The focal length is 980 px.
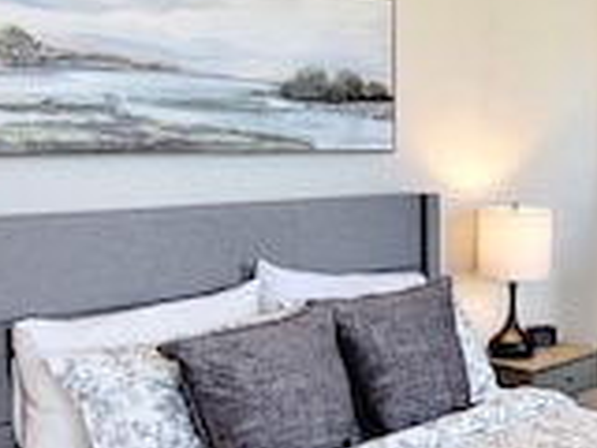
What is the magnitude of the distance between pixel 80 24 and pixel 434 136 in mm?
1387

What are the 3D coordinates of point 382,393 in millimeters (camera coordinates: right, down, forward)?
(242, 463, 2681)

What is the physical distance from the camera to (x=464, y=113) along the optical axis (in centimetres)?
379

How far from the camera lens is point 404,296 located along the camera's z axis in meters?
2.91

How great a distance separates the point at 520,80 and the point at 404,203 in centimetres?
85

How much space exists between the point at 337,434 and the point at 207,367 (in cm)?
37

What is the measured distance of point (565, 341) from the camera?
4.35 m

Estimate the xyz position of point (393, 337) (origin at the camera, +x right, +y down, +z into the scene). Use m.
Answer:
(0.28, 0.32, 2.76)

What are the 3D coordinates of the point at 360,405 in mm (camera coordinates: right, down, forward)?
(185, 498, 2723)

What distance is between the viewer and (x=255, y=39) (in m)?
3.18

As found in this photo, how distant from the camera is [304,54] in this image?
3.29m

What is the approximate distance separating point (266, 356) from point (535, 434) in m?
0.77

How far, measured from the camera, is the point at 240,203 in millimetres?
3182

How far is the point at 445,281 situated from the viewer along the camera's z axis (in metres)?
3.11

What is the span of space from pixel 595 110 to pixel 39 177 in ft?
8.17

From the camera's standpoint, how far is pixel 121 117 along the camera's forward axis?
9.67 ft

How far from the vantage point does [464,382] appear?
2.86 m
